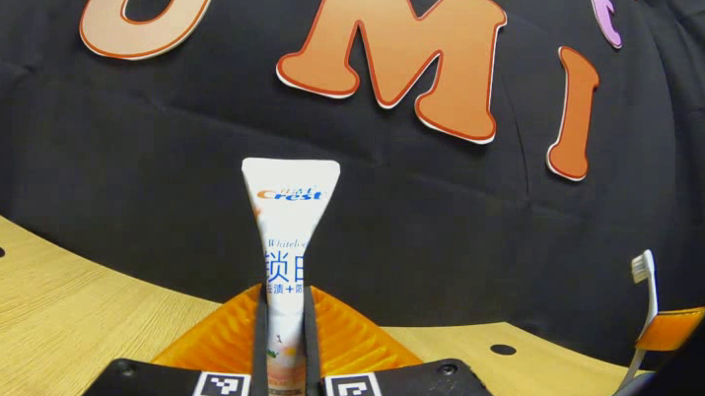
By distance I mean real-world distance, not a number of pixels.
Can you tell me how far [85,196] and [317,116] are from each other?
1.361ft

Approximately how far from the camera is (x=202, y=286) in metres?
0.45

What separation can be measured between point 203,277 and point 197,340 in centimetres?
41.7

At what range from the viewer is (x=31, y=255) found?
31.1cm

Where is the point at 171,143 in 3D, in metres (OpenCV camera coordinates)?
(-0.266, -0.087, 0.402)

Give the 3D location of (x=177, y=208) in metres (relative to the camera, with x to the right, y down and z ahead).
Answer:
(-0.258, 0.025, 0.420)

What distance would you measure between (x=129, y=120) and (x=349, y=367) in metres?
0.49

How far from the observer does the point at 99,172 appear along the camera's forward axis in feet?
1.25

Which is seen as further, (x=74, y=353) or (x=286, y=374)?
(x=74, y=353)

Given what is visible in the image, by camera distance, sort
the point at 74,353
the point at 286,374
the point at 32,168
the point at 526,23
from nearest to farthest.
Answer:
the point at 286,374, the point at 74,353, the point at 32,168, the point at 526,23

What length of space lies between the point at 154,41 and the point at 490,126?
1.932 feet

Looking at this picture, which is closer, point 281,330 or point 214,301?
point 281,330

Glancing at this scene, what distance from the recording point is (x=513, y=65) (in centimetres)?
51.3

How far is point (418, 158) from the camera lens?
486 mm

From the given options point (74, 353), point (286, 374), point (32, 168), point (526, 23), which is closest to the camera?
point (286, 374)

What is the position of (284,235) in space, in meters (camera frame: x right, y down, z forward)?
(-0.028, 0.018, 0.129)

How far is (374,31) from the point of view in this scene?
0.44 m

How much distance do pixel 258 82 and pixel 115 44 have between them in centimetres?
27.5

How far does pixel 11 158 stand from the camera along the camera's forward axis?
0.33 metres

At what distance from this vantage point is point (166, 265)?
1.422 feet

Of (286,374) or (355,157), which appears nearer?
(286,374)

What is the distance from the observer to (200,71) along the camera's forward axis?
1.295 ft

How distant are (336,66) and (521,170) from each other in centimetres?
40.6
